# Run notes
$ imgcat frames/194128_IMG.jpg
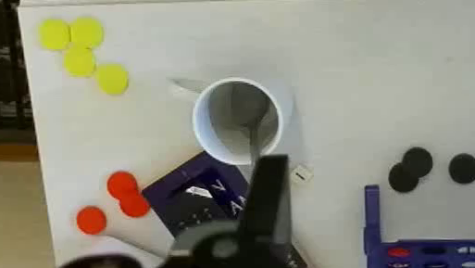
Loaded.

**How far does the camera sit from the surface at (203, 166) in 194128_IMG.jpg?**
69.8 cm

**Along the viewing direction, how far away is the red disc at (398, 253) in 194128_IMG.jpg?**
64.0 cm

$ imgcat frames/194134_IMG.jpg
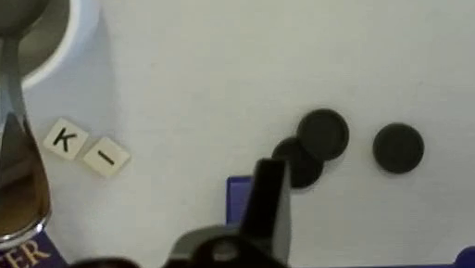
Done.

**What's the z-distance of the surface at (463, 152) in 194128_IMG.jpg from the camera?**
67.3 cm

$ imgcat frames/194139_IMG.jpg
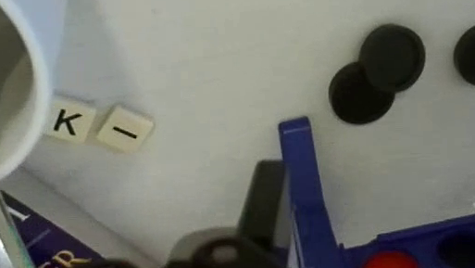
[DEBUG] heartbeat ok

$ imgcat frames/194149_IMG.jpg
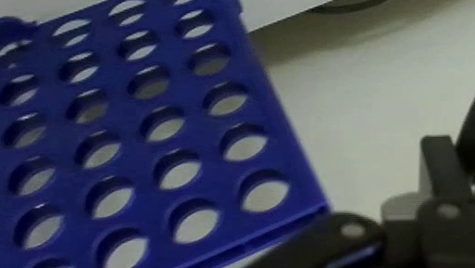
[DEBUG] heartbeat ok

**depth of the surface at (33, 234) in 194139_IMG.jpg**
30.8 cm

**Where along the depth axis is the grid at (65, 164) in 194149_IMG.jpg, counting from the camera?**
36.0 cm

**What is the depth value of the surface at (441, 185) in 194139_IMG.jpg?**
35.9 cm

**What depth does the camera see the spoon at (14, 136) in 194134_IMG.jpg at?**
27.1 cm

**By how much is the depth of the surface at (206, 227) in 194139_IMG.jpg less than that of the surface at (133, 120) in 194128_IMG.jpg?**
38.2 cm

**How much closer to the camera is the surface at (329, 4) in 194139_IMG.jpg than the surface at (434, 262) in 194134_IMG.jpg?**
14.0 cm

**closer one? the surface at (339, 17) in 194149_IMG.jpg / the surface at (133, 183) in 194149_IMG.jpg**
the surface at (133, 183) in 194149_IMG.jpg

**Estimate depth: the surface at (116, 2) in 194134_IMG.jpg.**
38.0 cm

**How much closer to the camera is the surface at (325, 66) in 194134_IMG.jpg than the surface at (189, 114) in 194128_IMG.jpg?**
32.3 cm

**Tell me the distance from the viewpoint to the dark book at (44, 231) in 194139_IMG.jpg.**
31.0 cm

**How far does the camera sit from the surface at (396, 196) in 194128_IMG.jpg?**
70.5 cm

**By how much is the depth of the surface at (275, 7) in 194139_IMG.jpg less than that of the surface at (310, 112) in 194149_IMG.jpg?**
28.2 cm

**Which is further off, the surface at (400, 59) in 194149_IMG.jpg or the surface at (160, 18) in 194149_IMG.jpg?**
the surface at (400, 59) in 194149_IMG.jpg

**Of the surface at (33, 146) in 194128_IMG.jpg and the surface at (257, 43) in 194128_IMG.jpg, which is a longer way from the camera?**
the surface at (33, 146) in 194128_IMG.jpg

